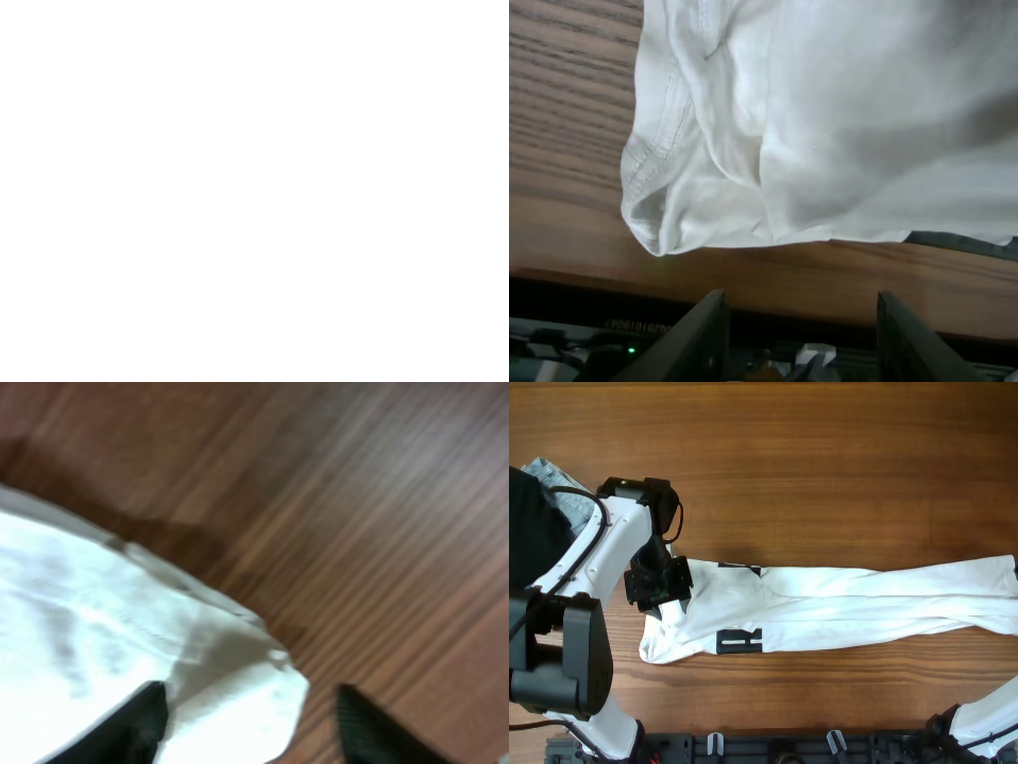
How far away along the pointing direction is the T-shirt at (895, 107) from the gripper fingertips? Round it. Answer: 2 inches
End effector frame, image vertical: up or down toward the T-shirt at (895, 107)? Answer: up
